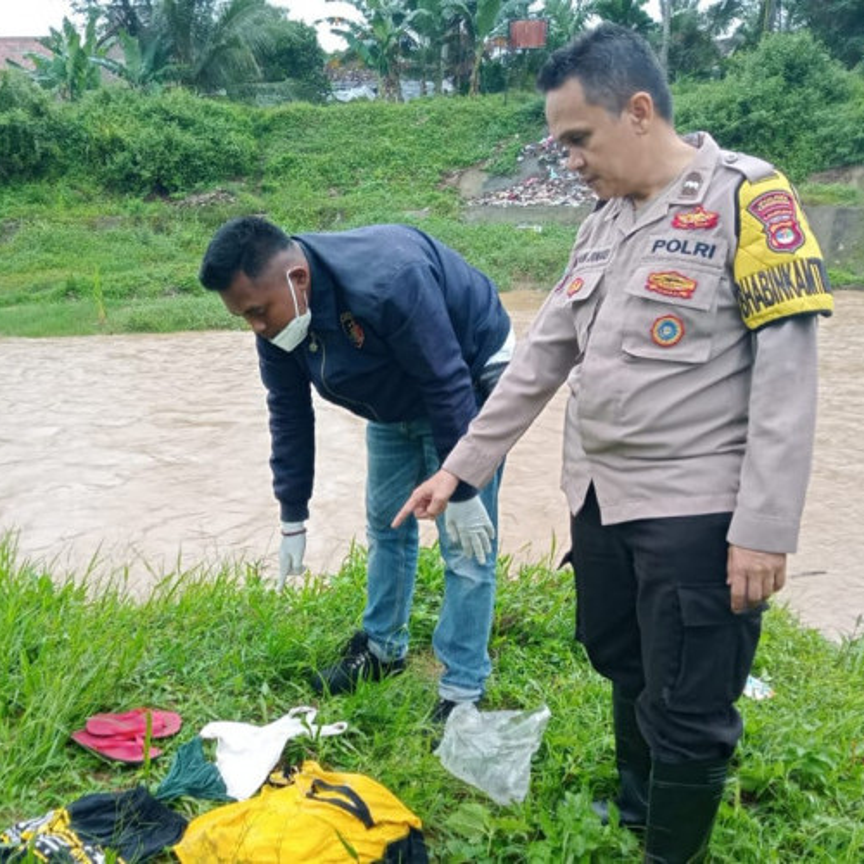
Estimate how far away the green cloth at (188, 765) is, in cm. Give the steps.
Edge pixels: (154, 791), (227, 792)
Real size: about 17.4 cm
Size in pixels = sqrt((227 - 154)^2 + (792 - 791)^2) = 73 px
Focal length: about 930 px
Depth = focal length * real size / size in pixels = 930 * 17.4 / 73 = 221.7 cm
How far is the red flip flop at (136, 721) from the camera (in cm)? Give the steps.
Edge pixels: (85, 721), (181, 725)
Real size: about 25.1 cm
Size in pixels = sqrt((181 - 85)^2 + (725 - 721)^2) = 96 px
Depth = focal length * real size / size in pixels = 930 * 25.1 / 96 = 243.2 cm
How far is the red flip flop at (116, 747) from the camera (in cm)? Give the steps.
Edge pixels: (74, 742), (161, 748)
Real size: about 22.1 cm
Size in pixels = sqrt((161 - 74)^2 + (748 - 742)^2) = 87 px
Depth = focal length * real size / size in pixels = 930 * 22.1 / 87 = 236.2 cm
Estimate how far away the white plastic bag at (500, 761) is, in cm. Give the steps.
Edge pixels: (435, 750), (538, 750)
Real size: about 24.9 cm
Size in pixels = 538 - 435 = 103 px
Depth = focal length * real size / size in pixels = 930 * 24.9 / 103 = 224.8 cm
